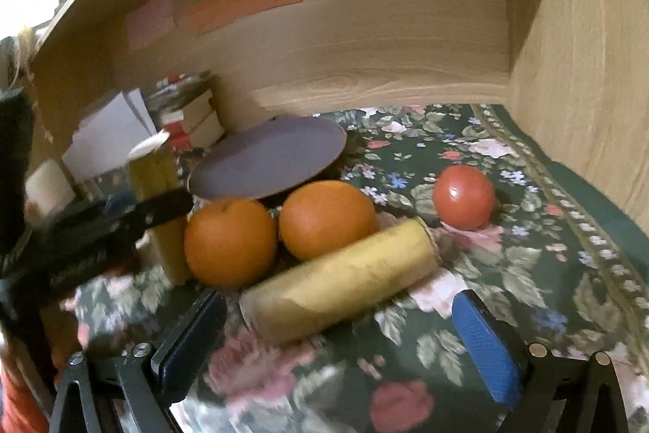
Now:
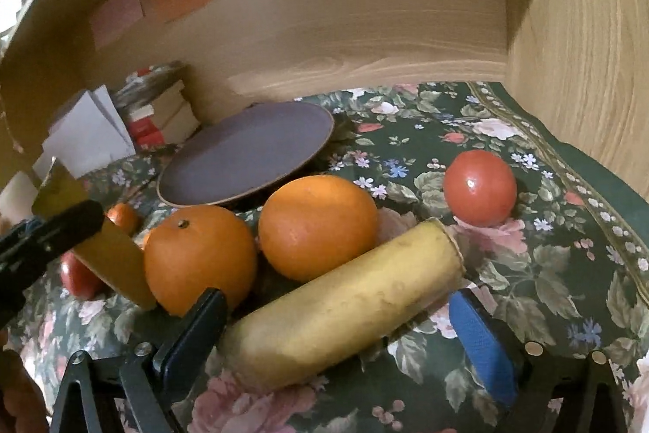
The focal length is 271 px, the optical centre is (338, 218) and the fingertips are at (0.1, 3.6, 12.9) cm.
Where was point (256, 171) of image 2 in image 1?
[276, 176]
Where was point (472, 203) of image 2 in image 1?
[455, 209]
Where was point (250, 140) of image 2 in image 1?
[270, 149]
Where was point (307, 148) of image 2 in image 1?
[321, 159]
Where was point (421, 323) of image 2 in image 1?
[403, 299]
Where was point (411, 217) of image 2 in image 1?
[404, 219]
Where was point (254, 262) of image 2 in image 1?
[274, 247]
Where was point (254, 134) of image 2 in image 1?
[275, 144]
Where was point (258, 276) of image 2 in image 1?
[276, 259]
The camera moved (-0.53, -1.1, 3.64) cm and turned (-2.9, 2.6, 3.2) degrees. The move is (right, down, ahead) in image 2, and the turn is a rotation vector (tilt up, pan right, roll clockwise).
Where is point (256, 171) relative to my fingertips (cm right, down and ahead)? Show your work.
Same point in image 1: (276, 176)
Lens distortion: small
Corrected for the turn = (276, 176) rotated by (2.9, -2.6, -3.2) degrees = (260, 165)
Disparity in y = 165 - 171 = -6 px, too small to triangulate
Depth by eye: about 23.5 cm
Right of the camera: about -7.4 cm
Down from the camera: about -4.3 cm
Offset = (right, down, depth) - fingertips = (-7.4, -4.3, 23.5) - (0.1, 3.6, 12.9) = (-7.5, -7.9, 10.6) cm
Between the fingers? no
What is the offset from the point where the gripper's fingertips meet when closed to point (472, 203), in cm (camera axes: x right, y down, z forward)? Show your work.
Same point in image 1: (455, 209)
Lens distortion: too large to triangulate
Depth by eye: about 13.8 cm
Right of the camera: about 7.5 cm
Down from the camera: about -0.9 cm
Offset = (right, down, depth) - fingertips = (7.5, -0.9, 13.8) - (0.1, 3.6, 12.9) = (7.4, -4.5, 0.9) cm
Between the fingers? no
